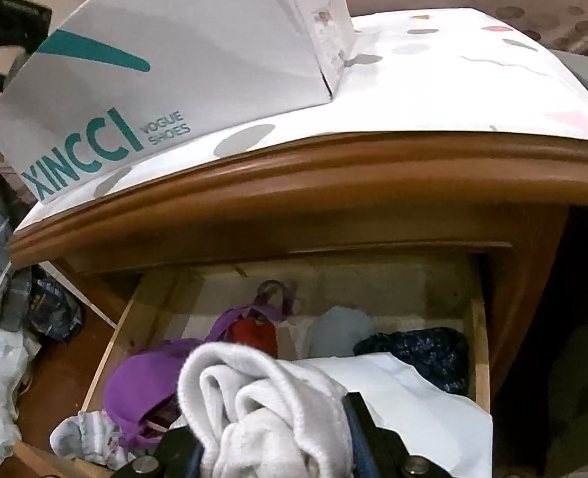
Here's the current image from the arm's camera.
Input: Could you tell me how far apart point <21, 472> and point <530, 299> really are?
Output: approx. 117.7 cm
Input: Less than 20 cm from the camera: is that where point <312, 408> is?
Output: yes
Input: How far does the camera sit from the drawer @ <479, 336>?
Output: approx. 20.3 cm
